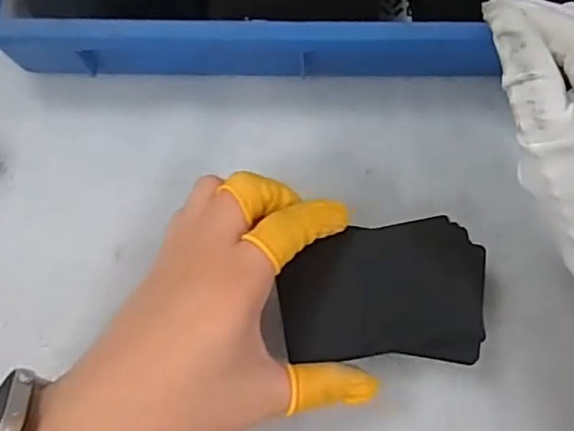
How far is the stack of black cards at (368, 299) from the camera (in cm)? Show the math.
Endpoints: (276, 290), (485, 290)
Real size ≈ 9.7 cm
Apparent size = 485 − 276 = 209 px
Focal length ≈ 580 px
Depth = focal length × real size / apparent size = 580 × 9.7 / 209 = 26.9 cm
